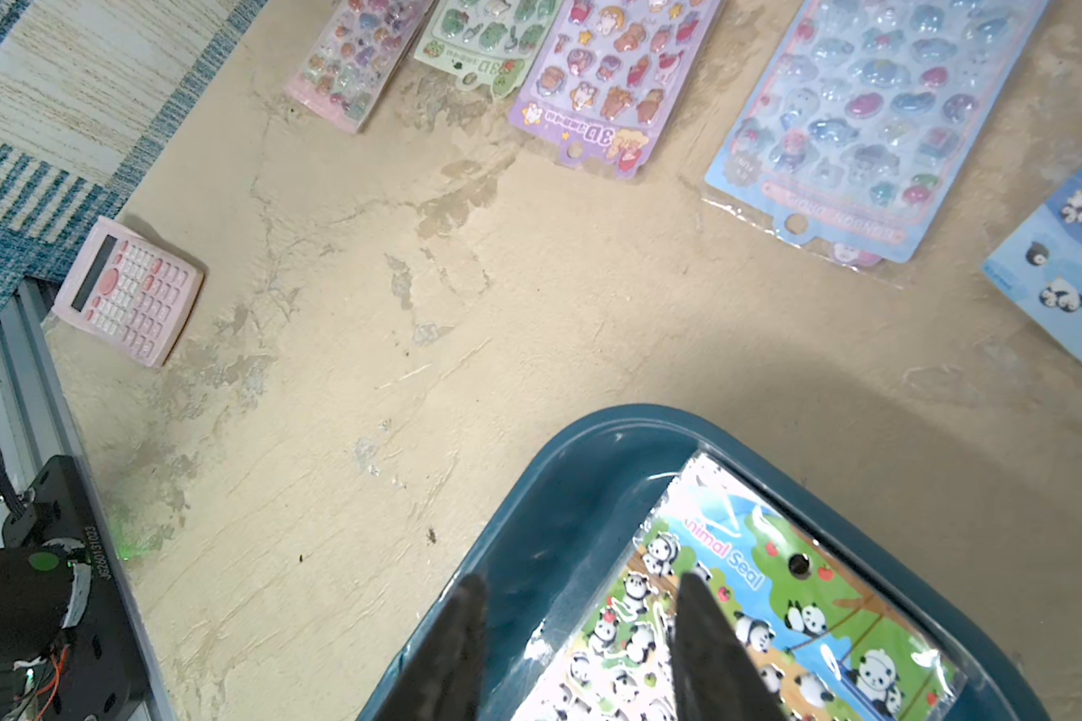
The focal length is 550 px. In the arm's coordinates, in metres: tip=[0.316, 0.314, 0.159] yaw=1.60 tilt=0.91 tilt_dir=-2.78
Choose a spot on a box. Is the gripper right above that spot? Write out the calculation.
Box: pixel (569, 433)
Spot straight below the gripper: (719, 572)
Gap right in the image ≈ -0.037 m
Gap up in the image ≈ 0.043 m
Image right, in the arm's axes = (cos(yaw), sin(yaw)) = (cos(1.60), sin(1.60)) = (-0.029, 1.000)
Image up, in the arm's axes = (-sin(yaw), cos(yaw)) = (-1.000, -0.029)
Move = gap right · image right + gap up · image up = -0.037 · (-0.029, 1.000) + 0.043 · (-1.000, -0.029) = (-0.042, -0.038) m
Target = tip + move = (0.316, 0.314) + (-0.042, -0.038) = (0.274, 0.276) m
Length of the move = √((-0.042)² + (-0.038)²) = 0.057 m
Lined up (within 0.02 m)? 0.057 ≥ 0.02, so no
